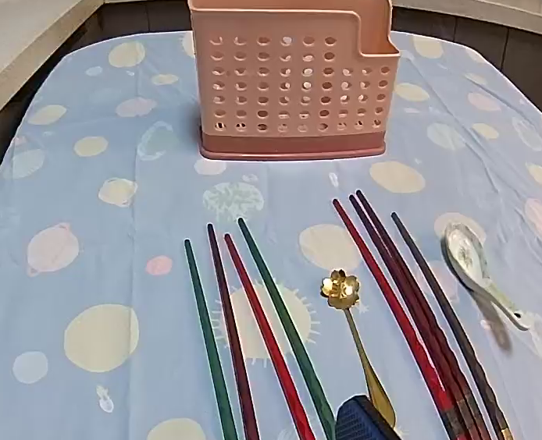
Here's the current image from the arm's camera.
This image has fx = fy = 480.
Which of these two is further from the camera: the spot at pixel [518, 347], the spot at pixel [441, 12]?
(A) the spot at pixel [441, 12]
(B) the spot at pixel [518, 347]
(A)

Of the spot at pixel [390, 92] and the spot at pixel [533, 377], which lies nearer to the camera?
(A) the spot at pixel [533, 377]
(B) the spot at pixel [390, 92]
(A)

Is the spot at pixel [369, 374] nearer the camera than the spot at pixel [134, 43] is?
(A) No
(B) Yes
(B)

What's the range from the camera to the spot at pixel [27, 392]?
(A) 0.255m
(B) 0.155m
(A)

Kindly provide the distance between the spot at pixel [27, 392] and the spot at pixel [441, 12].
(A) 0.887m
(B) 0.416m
(A)

